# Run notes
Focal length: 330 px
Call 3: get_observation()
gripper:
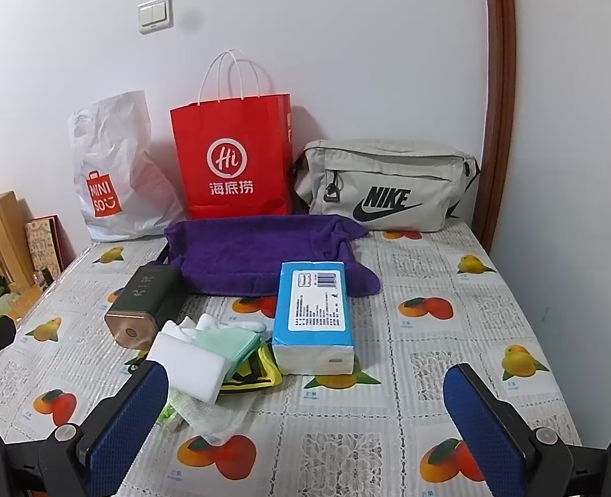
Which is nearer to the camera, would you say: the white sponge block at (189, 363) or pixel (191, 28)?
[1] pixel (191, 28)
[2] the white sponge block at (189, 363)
2
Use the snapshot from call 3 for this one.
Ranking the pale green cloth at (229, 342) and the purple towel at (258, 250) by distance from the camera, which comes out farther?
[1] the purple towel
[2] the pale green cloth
1
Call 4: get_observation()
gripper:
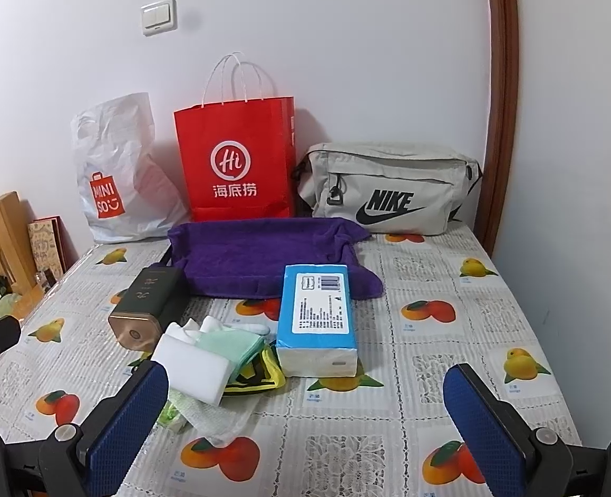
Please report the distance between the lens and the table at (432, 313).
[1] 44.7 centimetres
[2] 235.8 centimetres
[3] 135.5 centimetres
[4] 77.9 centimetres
1
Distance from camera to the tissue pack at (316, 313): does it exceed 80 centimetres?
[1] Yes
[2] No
2
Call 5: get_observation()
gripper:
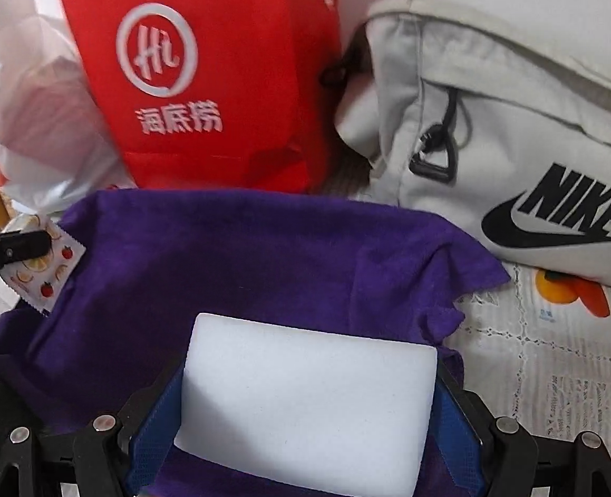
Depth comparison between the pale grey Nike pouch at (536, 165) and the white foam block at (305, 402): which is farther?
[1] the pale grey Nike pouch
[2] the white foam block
1
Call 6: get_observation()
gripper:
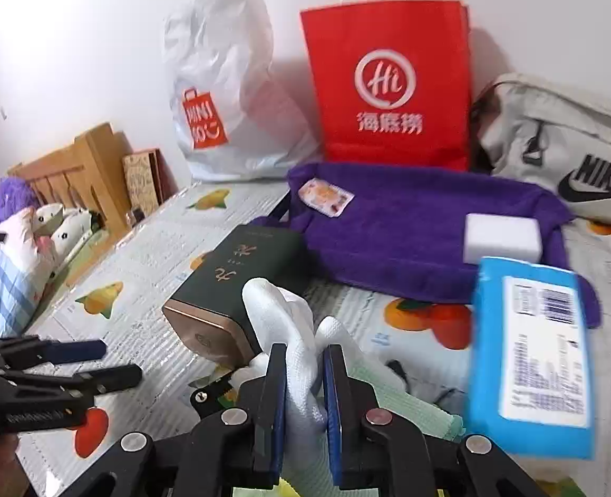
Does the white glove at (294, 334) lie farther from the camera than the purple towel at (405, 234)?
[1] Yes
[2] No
2
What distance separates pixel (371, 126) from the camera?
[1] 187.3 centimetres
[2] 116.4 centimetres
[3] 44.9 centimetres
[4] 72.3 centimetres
3
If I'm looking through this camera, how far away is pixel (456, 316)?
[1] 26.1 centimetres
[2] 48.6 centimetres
1
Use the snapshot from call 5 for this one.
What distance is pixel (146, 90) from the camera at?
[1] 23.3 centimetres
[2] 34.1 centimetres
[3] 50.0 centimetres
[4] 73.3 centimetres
1
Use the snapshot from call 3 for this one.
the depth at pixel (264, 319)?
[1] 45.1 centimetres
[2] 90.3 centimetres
1
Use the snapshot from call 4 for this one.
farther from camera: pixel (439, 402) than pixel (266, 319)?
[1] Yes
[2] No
2
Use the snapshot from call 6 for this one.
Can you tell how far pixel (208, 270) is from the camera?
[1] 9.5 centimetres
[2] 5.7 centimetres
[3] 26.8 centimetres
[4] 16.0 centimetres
3
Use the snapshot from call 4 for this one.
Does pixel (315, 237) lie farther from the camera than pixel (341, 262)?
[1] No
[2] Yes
2
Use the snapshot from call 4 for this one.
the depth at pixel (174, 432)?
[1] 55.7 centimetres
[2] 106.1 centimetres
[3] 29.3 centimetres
3
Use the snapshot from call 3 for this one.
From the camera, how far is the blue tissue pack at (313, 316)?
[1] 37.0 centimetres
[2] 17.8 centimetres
1
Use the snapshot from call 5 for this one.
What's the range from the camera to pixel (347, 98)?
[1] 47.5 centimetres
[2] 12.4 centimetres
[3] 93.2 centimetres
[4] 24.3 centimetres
4
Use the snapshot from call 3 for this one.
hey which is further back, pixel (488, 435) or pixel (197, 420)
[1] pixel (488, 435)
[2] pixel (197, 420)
2
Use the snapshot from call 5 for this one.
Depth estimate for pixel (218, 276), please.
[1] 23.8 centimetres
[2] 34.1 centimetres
1
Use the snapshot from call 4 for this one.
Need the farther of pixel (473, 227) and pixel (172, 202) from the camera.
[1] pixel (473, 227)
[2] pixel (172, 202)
1
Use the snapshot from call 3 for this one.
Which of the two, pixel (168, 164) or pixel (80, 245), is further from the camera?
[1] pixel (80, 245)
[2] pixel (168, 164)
1
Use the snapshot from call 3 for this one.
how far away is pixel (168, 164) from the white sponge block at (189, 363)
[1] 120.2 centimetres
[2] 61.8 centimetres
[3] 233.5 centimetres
2
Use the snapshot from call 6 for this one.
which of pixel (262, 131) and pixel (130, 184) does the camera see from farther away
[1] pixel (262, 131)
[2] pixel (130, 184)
2
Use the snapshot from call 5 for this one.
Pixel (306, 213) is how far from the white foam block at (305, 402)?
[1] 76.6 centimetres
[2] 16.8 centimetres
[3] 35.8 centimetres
2
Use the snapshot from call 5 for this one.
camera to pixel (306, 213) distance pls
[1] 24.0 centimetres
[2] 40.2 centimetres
1
